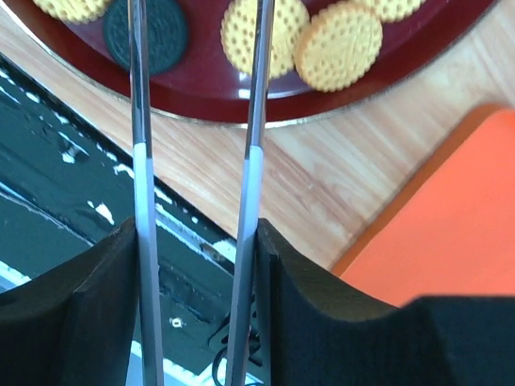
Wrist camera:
In the image, is the black cookie at (163, 31) down or up with respect to the orange lid at (497, 215)? up
To get to the golden cookie at (285, 26) in this view, which way must the orange lid at (497, 215) slide, left or right? left
From the camera's view, to reach the golden cookie at (285, 26), which way must the black cookie at (163, 31) travel horizontally? right
